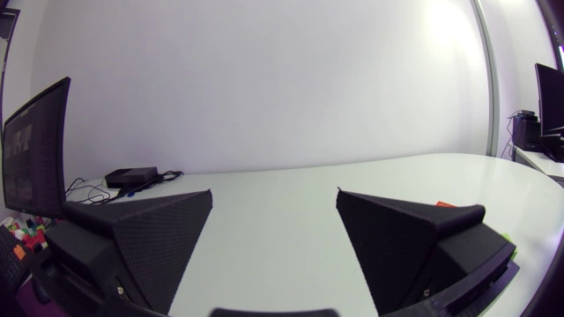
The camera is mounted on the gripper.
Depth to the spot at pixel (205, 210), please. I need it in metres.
0.098 m
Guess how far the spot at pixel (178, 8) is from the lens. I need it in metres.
0.677 m
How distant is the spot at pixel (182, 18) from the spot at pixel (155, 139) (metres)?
0.557 m
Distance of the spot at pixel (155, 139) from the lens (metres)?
0.792 m
